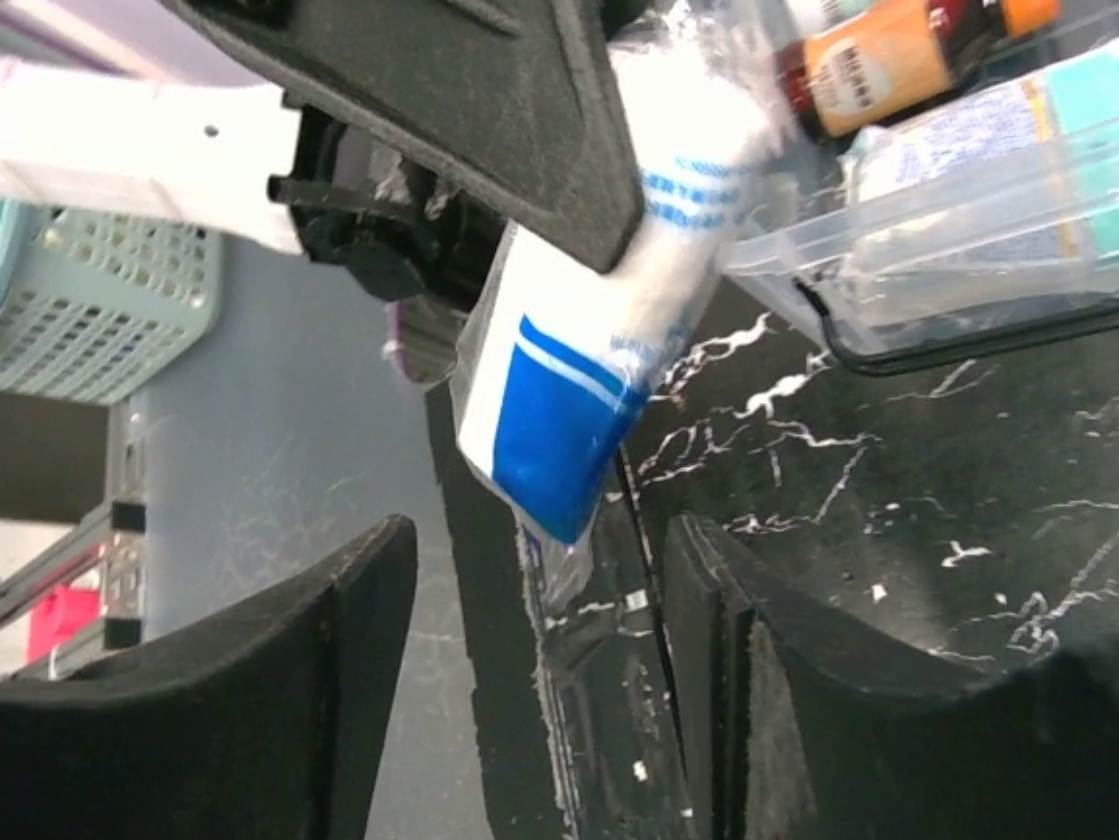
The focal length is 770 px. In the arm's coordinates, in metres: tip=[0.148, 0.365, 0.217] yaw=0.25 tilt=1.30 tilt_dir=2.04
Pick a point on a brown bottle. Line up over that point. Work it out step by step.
Brown bottle: at (900, 55)
Where the gripper would land: (539, 527)
Gap right in the image ≈ 0.060 m
Gap up in the image ≈ 0.208 m
Image right, in the arm's axes = (cos(yaw), sin(yaw)) = (cos(0.25), sin(0.25)) = (0.969, 0.247)
Image up, in the arm's axes = (-sin(yaw), cos(yaw)) = (-0.247, 0.969)
Move = gap right × image right + gap up × image up = 0.060 × (0.969, 0.247) + 0.208 × (-0.247, 0.969) = (0.007, 0.216) m
Target = tip + move = (0.148, 0.365) + (0.007, 0.216) = (0.155, 0.581) m
Length of the move = √(0.007² + 0.216²) = 0.216 m
Lined up before the move (within 0.02 m)? 0.216 ≥ 0.02, so no
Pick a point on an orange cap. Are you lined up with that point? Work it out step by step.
Orange cap: at (1026, 6)
Where the gripper would land: (539, 527)
Gap right in the image ≈ 0.104 m
Gap up in the image ≈ 0.212 m
Image right, in the arm's axes = (cos(yaw), sin(yaw)) = (cos(0.25), sin(0.25)) = (0.969, 0.247)
Image up, in the arm's axes = (-sin(yaw), cos(yaw)) = (-0.247, 0.969)
Move = gap right × image right + gap up × image up = 0.104 × (0.969, 0.247) + 0.212 × (-0.247, 0.969) = (0.048, 0.231) m
Target = tip + move = (0.148, 0.365) + (0.048, 0.231) = (0.196, 0.596) m
Length of the move = √(0.048² + 0.231²) = 0.236 m
Lined up (within 0.02 m)? 0.236 ≥ 0.02, so no
